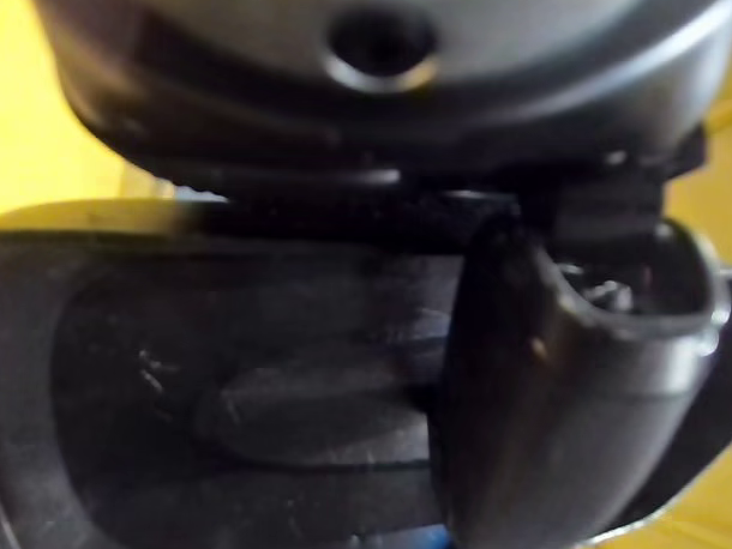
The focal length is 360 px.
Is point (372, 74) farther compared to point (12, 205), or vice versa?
point (12, 205)

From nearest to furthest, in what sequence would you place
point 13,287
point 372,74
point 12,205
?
point 372,74, point 13,287, point 12,205

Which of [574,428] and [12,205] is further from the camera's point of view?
[12,205]

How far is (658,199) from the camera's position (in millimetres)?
50

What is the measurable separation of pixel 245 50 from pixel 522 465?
0.237 feet

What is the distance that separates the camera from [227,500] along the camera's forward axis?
0.297 ft

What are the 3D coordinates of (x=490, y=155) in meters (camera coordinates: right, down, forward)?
(0.017, -0.016, 0.048)

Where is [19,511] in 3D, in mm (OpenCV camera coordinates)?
(-72, 49, 73)

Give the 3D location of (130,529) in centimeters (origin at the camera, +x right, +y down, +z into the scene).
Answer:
(-5.7, 6.2, 8.6)

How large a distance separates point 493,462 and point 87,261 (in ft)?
0.274

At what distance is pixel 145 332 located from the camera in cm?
7.5

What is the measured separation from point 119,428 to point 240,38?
83mm

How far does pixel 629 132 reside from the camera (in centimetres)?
4.6

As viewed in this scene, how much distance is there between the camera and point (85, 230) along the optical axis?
0.067 m

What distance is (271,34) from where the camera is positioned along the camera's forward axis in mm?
42

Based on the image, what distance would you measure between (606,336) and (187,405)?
0.275ft

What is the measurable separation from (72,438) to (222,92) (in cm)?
8.0

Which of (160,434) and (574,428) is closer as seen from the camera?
(574,428)

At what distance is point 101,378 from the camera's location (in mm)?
77

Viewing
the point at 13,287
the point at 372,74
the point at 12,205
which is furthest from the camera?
the point at 12,205

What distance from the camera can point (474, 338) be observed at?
0.063 metres

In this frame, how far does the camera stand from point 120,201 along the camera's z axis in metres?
0.078

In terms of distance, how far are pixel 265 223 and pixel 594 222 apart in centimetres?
5.7
